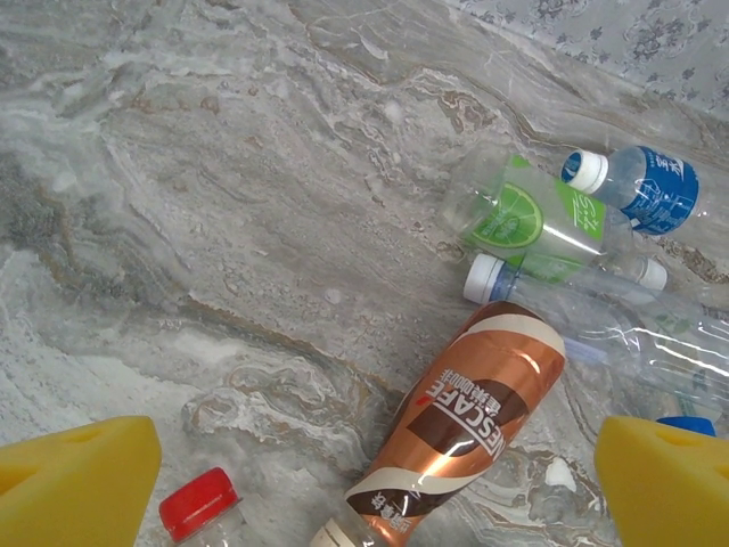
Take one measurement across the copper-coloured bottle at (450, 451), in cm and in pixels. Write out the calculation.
Real size ≈ 4.9 cm
Opposite edges: (398, 411), (480, 473)
Size in the image = √((480 − 398)² + (473 − 411)²) = 103 px
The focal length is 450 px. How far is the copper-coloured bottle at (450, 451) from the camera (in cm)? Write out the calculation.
Distance = focal length × real size / size in the image = 450 × 4.9 / 103 = 21.4 cm
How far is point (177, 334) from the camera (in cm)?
25.0
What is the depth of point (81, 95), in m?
0.295
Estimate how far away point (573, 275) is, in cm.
28.2
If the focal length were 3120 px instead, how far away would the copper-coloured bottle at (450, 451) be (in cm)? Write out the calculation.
Distance = focal length × real size / size in the image = 3120 × 4.9 / 103 = 148.4 cm
